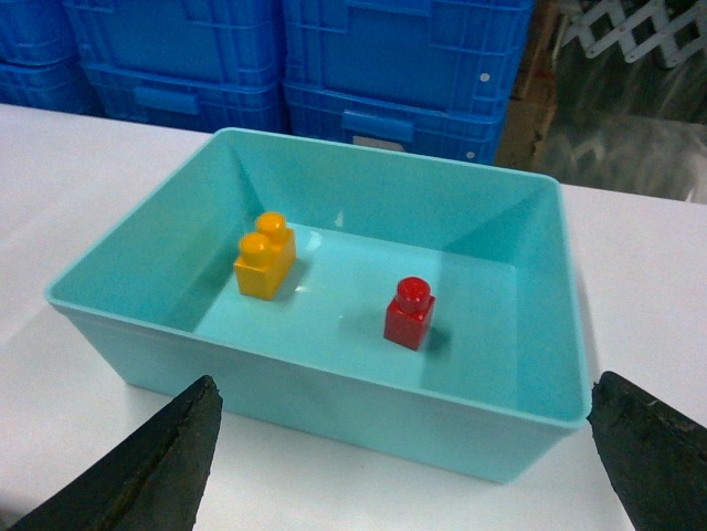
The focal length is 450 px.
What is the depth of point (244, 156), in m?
0.43
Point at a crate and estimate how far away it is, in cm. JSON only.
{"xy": [214, 41], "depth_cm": 58.9}
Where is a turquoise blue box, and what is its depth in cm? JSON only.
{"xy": [494, 387], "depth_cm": 34.0}
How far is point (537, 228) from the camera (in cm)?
38.6
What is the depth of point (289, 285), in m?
0.41
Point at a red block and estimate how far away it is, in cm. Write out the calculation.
Position in the image: (409, 315)
Edges: (391, 303), (430, 320)
Span in the image = sqrt((430 - 391)^2 + (320 - 303)^2) = 43 px
Actual span ≈ 3.4 cm
Distance from the camera = focal length * actual span / span in the image = 450 * 3.4 / 43 = 35.6 cm
